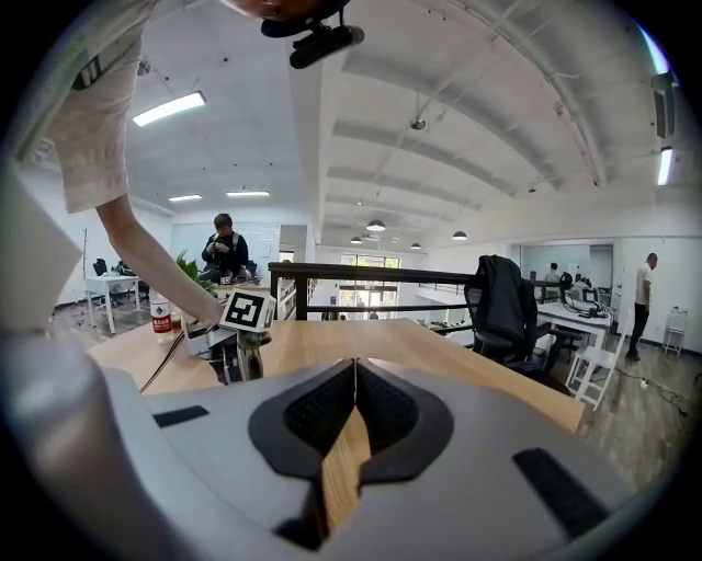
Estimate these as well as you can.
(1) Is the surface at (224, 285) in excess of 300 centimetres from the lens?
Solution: No
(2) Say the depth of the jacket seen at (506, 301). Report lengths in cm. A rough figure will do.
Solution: 88
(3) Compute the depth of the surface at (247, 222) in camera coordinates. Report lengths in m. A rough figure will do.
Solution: 5.27
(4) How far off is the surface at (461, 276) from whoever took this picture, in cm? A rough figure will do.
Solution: 104
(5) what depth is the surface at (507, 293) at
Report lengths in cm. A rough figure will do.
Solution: 89
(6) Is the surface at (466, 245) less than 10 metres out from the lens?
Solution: Yes
